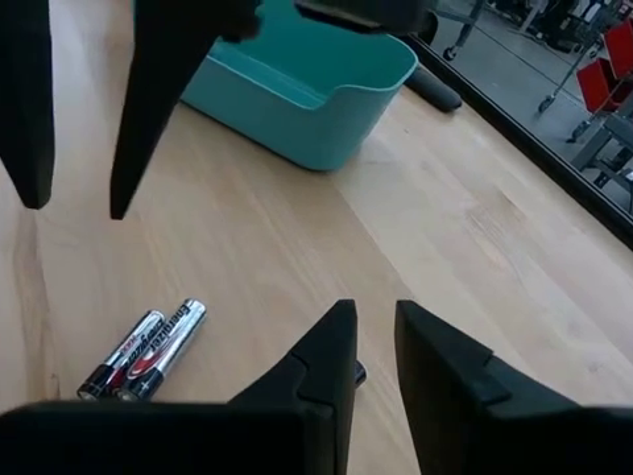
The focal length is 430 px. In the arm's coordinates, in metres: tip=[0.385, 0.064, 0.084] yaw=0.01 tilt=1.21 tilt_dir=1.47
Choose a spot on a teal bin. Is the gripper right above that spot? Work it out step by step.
Teal bin: at (300, 86)
Where the gripper would land: (292, 459)
Error right in the picture ≈ -0.022 m
Error up in the picture ≈ 0.328 m
Picture right, in the arm's axes = (cos(yaw), sin(yaw)) = (cos(0.01), sin(0.01)) = (1.000, 0.010)
Picture up, in the arm's axes = (-sin(yaw), cos(yaw)) = (-0.010, 1.000)
Move = error right × picture right + error up × picture up = -0.022 × (1.000, 0.010) + 0.328 × (-0.010, 1.000) = (-0.025, 0.328) m
Goal = tip + move = (0.385, 0.064) + (-0.025, 0.328) = (0.360, 0.392) m
Length of the move = √((-0.025)² + 0.328²) = 0.329 m
Lined up (within 0.02 m)? 0.329 ≥ 0.02, so no
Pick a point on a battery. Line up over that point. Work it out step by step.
Battery: at (103, 380)
Where the gripper would land: (292, 459)
Error right in the picture ≈ -0.079 m
Error up in the picture ≈ 0.015 m
Picture right, in the arm's axes = (cos(yaw), sin(yaw)) = (cos(0.01), sin(0.01)) = (1.000, 0.010)
Picture up, in the arm's axes = (-sin(yaw), cos(yaw)) = (-0.010, 1.000)
Move = error right × picture right + error up × picture up = -0.079 × (1.000, 0.010) + 0.015 × (-0.010, 1.000) = (-0.079, 0.014) m
Goal = tip + move = (0.385, 0.064) + (-0.079, 0.014) = (0.306, 0.078) m
Length of the move = √((-0.079)² + 0.014²) = 0.080 m
Lined up before moving (within 0.02 m)? 0.080 ≥ 0.02, so no
